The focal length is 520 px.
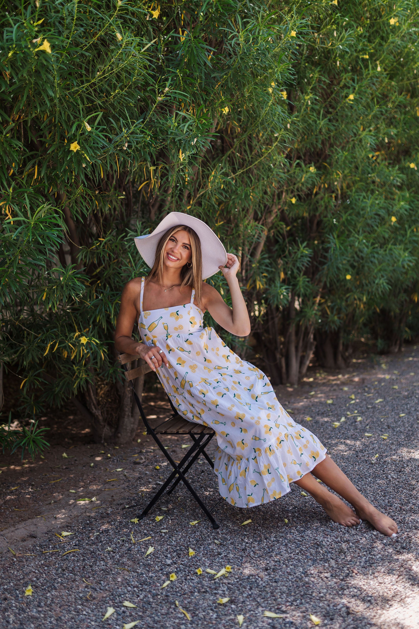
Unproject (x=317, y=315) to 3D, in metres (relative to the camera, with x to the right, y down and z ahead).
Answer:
(1.05, 0.01, 5.05)

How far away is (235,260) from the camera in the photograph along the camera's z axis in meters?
2.64

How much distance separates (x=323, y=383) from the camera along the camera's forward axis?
5.45 metres

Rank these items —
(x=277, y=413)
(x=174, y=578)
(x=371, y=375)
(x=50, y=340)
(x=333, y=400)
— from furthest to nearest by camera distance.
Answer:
(x=371, y=375)
(x=333, y=400)
(x=50, y=340)
(x=277, y=413)
(x=174, y=578)

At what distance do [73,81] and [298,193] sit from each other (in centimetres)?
241

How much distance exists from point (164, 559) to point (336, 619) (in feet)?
2.44

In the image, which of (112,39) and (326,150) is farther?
(326,150)

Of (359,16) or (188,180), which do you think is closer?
(188,180)

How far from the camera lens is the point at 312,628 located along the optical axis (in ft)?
5.59

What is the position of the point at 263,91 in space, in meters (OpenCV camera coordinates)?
(0.30, -1.25, 2.93)

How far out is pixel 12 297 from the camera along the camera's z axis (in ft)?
7.99

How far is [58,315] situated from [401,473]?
7.08 ft

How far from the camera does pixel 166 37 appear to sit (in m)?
2.72

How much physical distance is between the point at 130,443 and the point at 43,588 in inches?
68.7

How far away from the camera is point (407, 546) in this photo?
2164 millimetres

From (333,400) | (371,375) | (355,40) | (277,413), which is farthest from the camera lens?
(371,375)

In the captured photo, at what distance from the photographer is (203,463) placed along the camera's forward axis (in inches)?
129

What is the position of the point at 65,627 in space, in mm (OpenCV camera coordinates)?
(-487, 1059, 1765)

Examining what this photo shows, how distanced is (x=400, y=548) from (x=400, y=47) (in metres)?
3.79

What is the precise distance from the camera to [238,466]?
237 cm

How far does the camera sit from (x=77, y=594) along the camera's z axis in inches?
77.0

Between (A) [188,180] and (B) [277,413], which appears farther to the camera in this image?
(A) [188,180]

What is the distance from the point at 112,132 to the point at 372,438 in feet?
8.62
